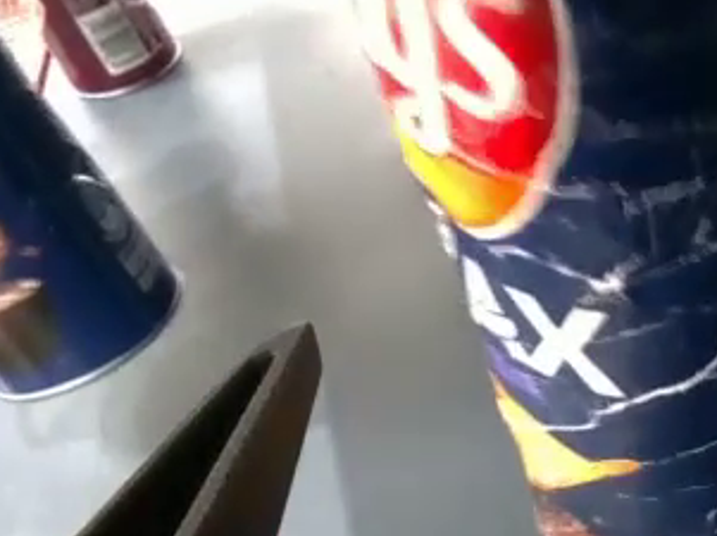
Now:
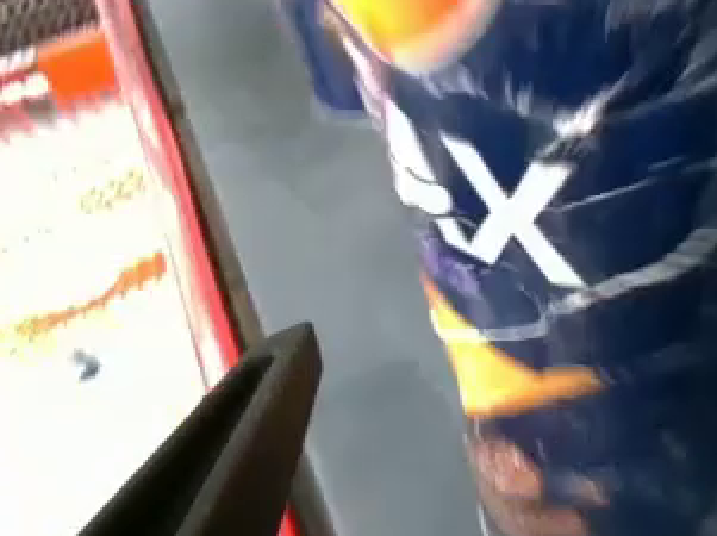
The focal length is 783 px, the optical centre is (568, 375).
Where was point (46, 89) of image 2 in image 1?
hidden
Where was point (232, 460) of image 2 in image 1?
on the gripper
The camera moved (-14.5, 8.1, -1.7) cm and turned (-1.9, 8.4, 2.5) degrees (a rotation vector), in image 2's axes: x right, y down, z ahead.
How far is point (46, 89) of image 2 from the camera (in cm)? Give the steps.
In image 1: hidden, so can't triangulate
Depth ≈ 64.0 cm
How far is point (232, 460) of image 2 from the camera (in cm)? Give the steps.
In image 1: it moves with the camera, so can't triangulate
Depth ≈ 9.1 cm
